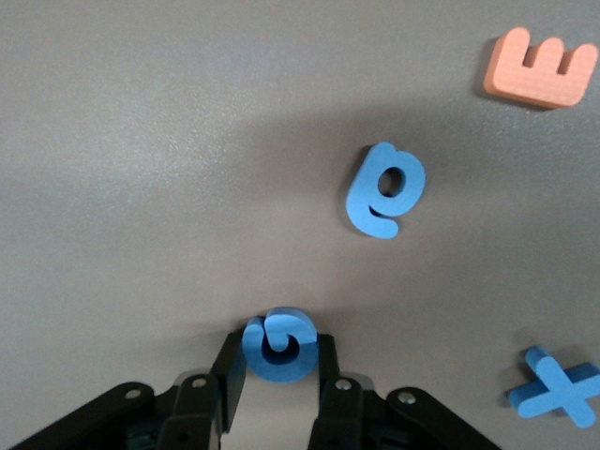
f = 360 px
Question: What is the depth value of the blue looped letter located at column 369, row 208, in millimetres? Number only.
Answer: 140

